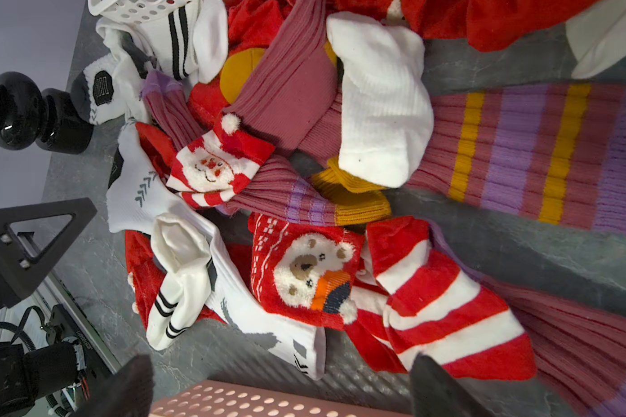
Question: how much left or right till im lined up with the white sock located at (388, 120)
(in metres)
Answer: right 0.075 m

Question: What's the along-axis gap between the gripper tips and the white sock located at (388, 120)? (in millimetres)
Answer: 149 mm

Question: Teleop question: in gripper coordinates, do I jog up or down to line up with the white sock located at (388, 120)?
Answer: up

